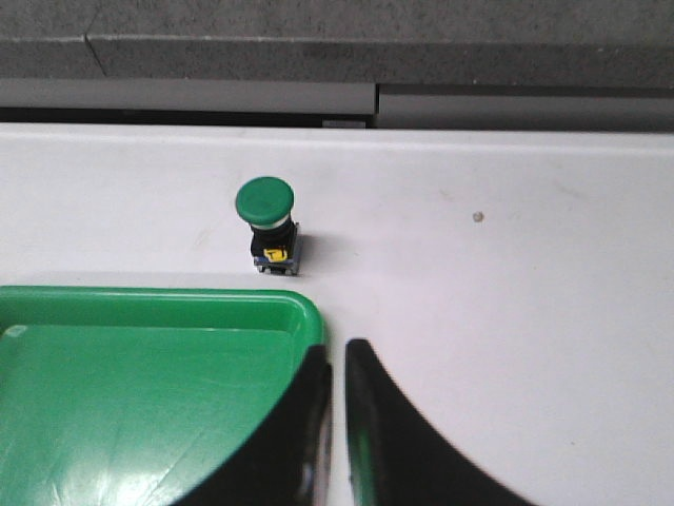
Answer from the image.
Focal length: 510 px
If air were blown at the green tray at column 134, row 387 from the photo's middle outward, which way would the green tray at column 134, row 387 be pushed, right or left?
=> Left.
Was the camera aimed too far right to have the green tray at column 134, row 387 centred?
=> Yes.
